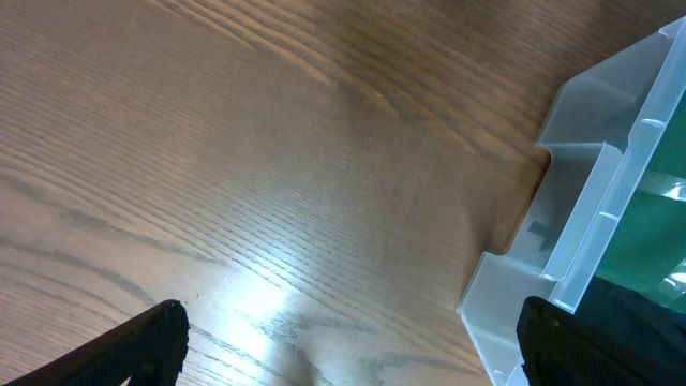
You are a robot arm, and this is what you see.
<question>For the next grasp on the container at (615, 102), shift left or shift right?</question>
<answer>For alignment with the container at (615, 102), the direction of travel is right.</answer>
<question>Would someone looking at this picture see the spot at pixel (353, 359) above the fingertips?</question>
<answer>No.</answer>
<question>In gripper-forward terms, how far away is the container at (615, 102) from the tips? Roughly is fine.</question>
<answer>In the gripper's forward direction, the gap from the tips to the container at (615, 102) measures 168 mm.</answer>
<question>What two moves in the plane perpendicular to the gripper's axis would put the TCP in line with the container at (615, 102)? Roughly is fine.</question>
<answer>To line the gripper up with the container at (615, 102) in its own frame, it should move 184 mm right and 25 mm up.</answer>
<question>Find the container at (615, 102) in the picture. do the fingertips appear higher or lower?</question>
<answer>The fingertips are lower in the picture.</answer>
